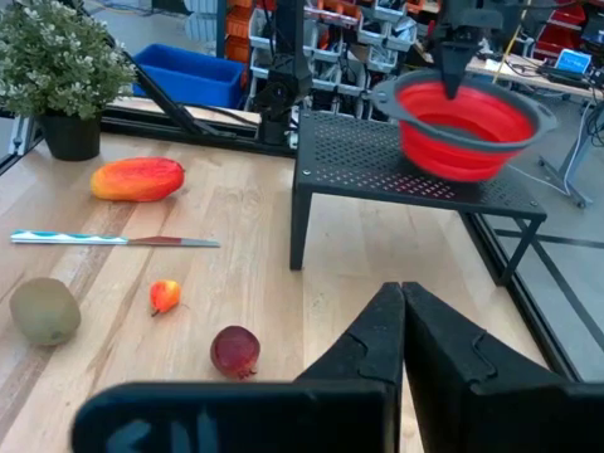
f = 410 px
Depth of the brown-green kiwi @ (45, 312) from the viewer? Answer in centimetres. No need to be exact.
Close to 36 cm.

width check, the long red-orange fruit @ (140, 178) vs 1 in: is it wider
yes

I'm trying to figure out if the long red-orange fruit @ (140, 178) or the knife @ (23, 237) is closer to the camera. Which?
The knife, it seems.

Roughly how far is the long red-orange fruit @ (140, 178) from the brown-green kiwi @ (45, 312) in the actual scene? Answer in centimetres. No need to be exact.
It's about 24 cm.

